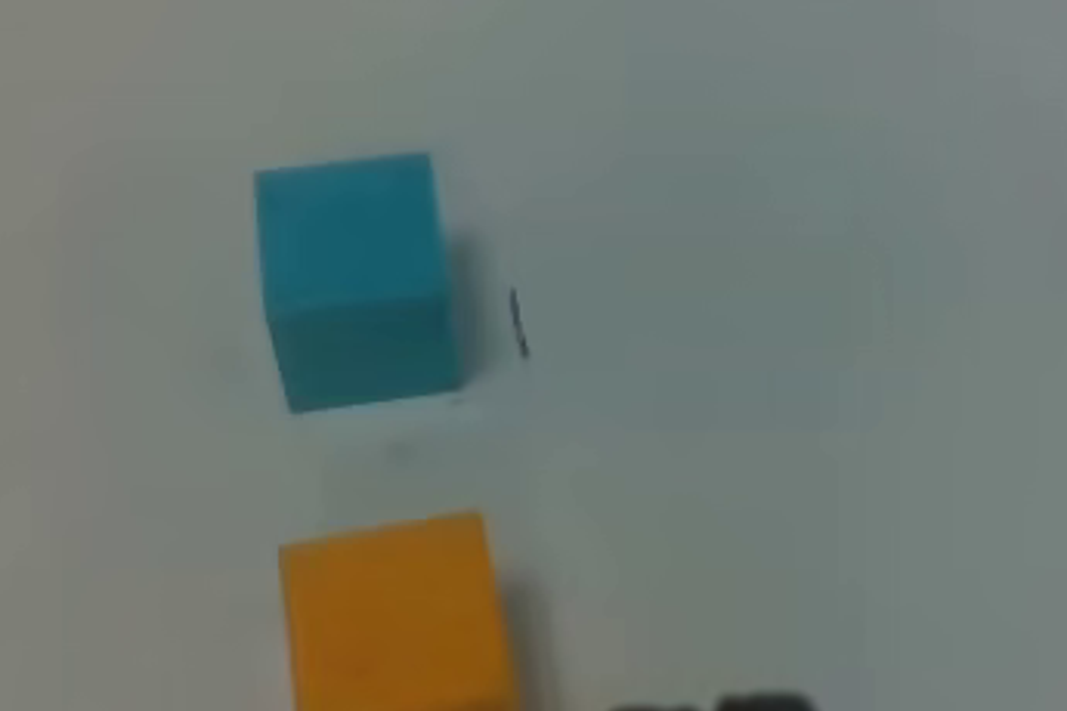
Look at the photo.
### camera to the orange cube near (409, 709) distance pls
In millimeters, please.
~344 mm

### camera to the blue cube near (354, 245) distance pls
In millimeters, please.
~409 mm

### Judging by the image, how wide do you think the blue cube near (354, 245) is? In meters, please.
~0.040 m

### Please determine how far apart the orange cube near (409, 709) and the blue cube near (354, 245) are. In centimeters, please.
~11.1 cm

